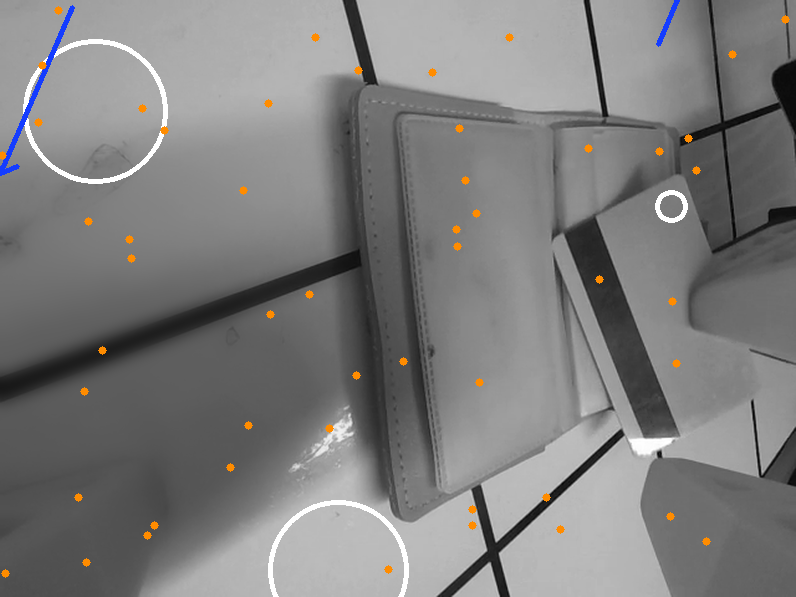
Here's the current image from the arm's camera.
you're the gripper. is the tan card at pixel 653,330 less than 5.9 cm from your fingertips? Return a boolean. false
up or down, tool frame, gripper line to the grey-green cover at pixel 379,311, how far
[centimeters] up: 1.8 cm
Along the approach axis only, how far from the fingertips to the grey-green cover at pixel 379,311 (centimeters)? 3.6 cm
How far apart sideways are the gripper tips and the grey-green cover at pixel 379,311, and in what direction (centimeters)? left: 0.5 cm
